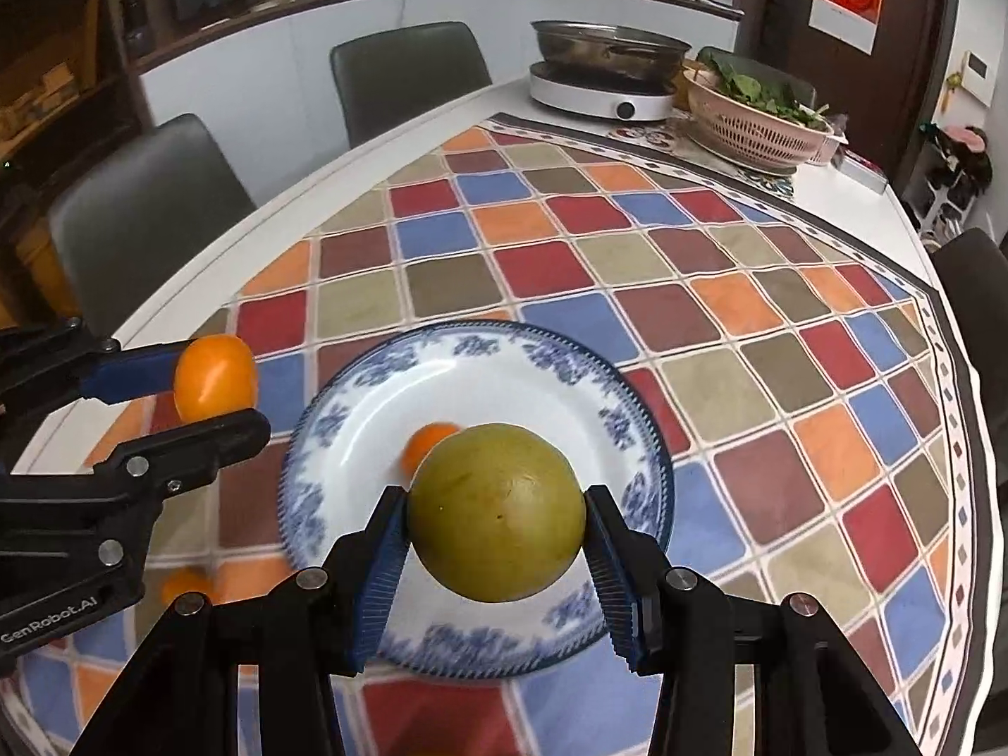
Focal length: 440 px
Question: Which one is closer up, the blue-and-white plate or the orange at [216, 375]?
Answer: orange

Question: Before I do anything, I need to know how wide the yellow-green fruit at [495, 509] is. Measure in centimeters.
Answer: 4.3

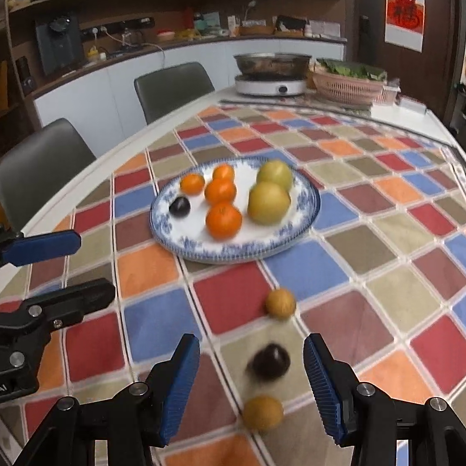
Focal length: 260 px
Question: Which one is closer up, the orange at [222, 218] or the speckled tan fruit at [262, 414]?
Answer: speckled tan fruit

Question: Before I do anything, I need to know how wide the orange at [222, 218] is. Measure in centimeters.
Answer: 3.9

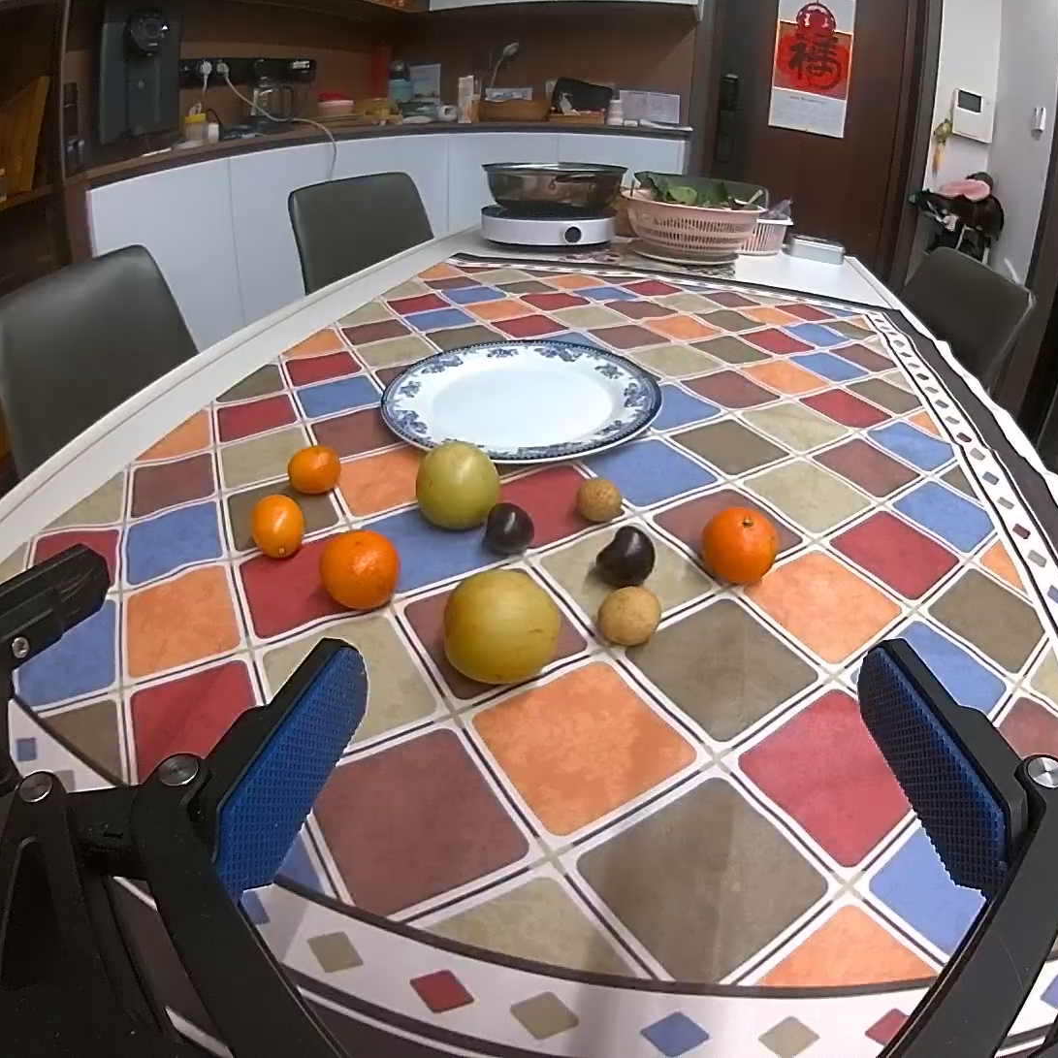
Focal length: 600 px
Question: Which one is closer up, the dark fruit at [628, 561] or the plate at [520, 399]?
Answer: dark fruit

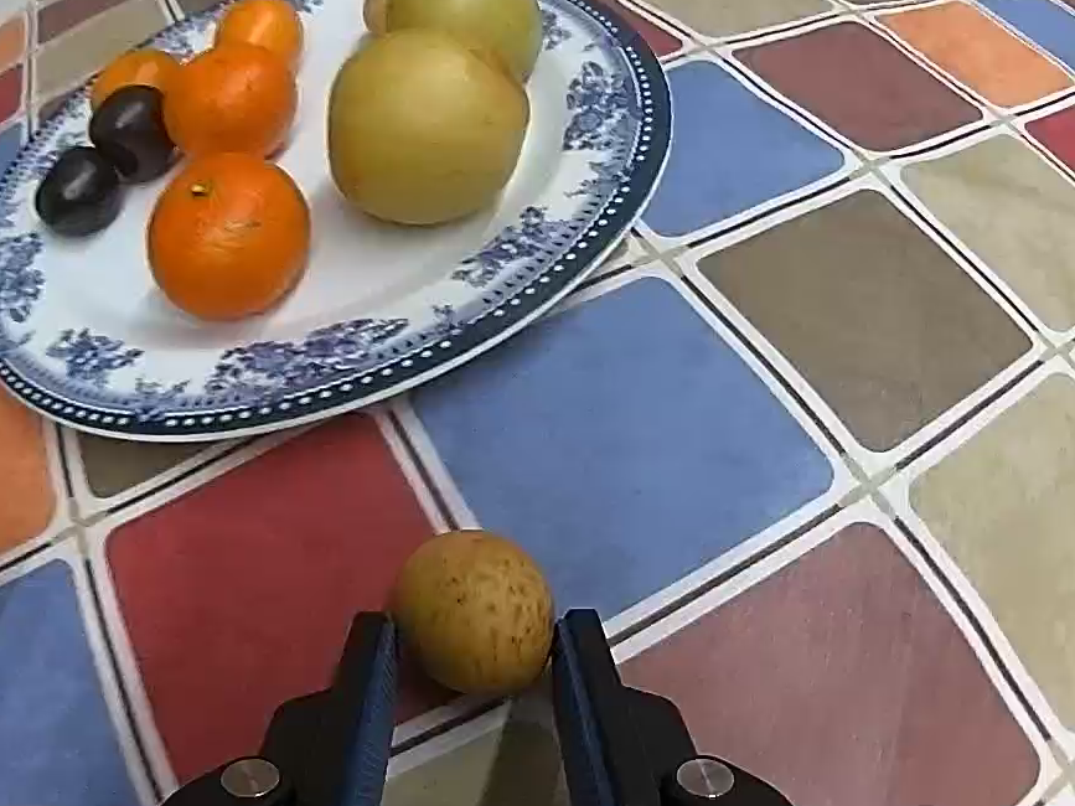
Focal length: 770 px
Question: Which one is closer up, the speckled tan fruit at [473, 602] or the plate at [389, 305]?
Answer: speckled tan fruit

